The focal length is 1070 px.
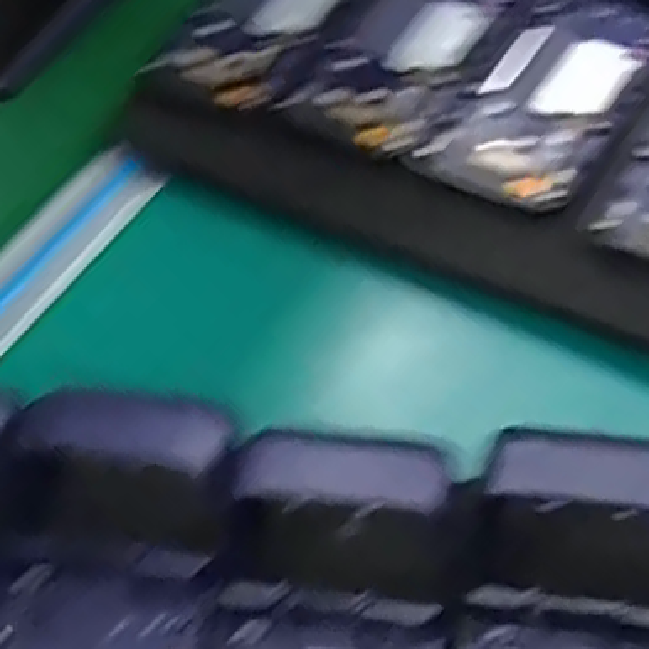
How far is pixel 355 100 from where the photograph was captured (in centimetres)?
55.0

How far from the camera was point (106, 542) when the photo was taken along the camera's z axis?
0.409 metres

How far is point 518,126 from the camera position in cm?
52.8

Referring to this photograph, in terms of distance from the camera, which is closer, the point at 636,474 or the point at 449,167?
the point at 636,474

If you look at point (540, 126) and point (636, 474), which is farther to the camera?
point (540, 126)

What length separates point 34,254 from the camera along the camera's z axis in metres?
0.563

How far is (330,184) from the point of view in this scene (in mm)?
529

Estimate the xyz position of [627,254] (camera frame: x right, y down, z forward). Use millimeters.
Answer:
(137, -32, 474)

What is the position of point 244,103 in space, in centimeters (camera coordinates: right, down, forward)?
(-4.1, -11.5, 56.4)

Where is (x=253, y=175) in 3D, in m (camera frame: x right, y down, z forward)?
(-0.035, -0.075, 0.545)

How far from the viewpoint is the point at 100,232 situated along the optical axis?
0.562m

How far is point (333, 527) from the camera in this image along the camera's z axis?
1.298ft

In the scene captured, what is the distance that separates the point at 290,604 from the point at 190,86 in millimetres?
303

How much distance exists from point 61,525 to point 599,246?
0.257 metres

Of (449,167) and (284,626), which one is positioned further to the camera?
(449,167)

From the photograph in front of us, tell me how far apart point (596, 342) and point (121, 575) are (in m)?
0.223

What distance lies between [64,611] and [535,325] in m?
0.232

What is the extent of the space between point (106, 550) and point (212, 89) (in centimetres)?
26.7

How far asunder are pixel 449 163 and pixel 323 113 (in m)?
0.076

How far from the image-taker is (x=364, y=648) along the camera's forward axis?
0.381m

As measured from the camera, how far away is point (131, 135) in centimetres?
58.6
